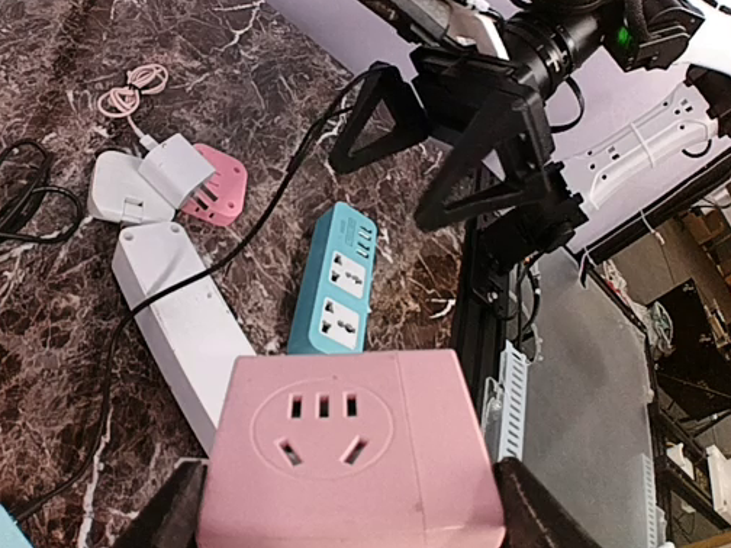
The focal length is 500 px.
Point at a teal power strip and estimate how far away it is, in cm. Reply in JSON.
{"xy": [334, 303], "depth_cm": 38.2}
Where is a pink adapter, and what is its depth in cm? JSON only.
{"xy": [350, 466], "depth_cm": 9.1}
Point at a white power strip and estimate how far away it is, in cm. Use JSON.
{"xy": [192, 332], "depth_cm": 28.2}
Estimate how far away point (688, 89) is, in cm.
45.5
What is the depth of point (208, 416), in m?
0.256
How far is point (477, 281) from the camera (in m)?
0.573
